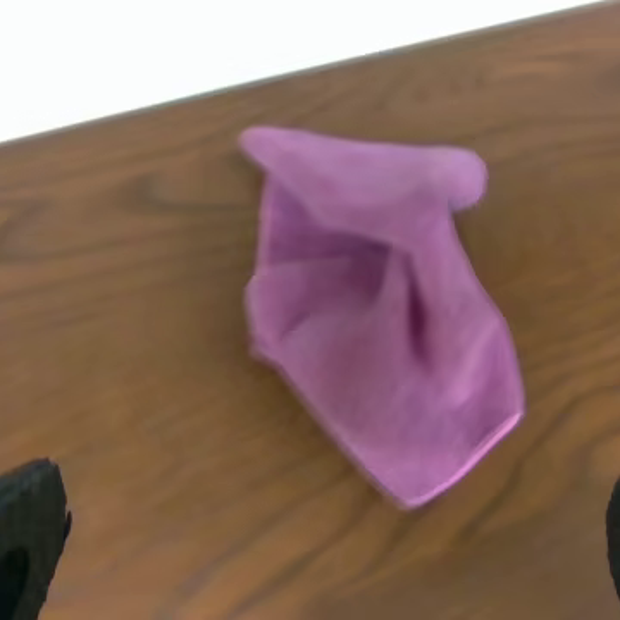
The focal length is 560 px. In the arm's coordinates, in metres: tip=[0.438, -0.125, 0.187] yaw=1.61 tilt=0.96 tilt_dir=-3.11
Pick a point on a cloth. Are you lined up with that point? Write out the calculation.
Cloth: at (378, 324)
Spot straight below the gripper: (328, 590)
Gap right in the picture: about 0.025 m
Gap up in the picture: about 0.124 m
Picture right, in the arm's axes = (cos(yaw), sin(yaw)) = (cos(1.61), sin(1.61)) = (-0.039, 0.999)
Picture up, in the arm's axes = (-sin(yaw), cos(yaw)) = (-0.999, -0.039)
Move = gap right * picture right + gap up * picture up = 0.025 * (-0.039, 0.999) + 0.124 * (-0.999, -0.039) = (-0.125, 0.020) m
Target = tip + move = (0.438, -0.125) + (-0.125, 0.020) = (0.313, -0.105) m
Distance to move = sqrt((-0.125)^2 + 0.020^2) = 0.127 m
Lined up (within 0.02 m)? 0.127 >= 0.02, so no
